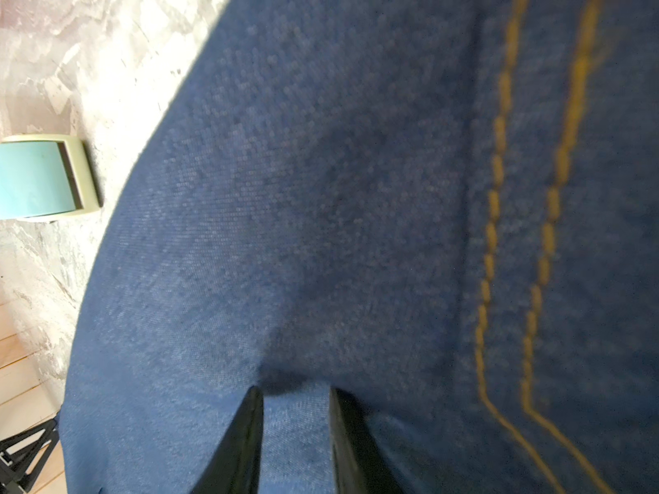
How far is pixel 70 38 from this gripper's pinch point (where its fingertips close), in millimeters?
198

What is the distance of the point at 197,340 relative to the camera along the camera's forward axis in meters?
0.105

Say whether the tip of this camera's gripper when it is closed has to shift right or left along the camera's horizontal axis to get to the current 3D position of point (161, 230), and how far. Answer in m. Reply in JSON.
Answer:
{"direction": "left", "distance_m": 0.052}

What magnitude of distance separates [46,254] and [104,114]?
221mm

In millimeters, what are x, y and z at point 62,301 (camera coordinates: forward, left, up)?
(261, 279, -53)

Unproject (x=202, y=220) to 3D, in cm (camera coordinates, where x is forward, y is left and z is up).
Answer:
(8.6, 4.2, 0.8)

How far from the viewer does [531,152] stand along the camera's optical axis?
53mm

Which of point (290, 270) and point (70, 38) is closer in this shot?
point (290, 270)

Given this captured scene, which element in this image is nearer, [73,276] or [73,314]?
[73,276]

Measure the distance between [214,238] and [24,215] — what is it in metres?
0.123

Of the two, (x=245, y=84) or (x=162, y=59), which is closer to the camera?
(x=245, y=84)

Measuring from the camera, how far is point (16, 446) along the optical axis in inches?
15.67

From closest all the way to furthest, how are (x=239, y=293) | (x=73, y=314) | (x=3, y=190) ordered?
(x=239, y=293) < (x=3, y=190) < (x=73, y=314)

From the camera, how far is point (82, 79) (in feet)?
0.433

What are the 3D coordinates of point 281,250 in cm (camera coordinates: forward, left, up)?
(7.7, 1.4, -0.1)

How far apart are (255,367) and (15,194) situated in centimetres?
14.4

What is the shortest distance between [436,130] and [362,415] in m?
0.073

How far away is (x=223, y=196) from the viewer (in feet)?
0.263

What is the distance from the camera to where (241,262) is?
8.5 centimetres

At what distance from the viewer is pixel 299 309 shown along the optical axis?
0.267 feet

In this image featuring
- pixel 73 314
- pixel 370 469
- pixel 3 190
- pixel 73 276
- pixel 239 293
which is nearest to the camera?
pixel 370 469

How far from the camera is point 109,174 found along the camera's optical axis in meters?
0.142

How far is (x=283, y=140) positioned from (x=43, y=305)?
17.30 inches

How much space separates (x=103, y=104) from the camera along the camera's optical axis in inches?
5.03

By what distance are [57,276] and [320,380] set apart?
1.030ft

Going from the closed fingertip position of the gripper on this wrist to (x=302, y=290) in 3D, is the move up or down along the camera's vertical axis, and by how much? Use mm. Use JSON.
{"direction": "up", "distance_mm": 38}

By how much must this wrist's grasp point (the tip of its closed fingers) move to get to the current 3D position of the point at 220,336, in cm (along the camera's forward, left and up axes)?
(0.3, 3.1, 1.9)
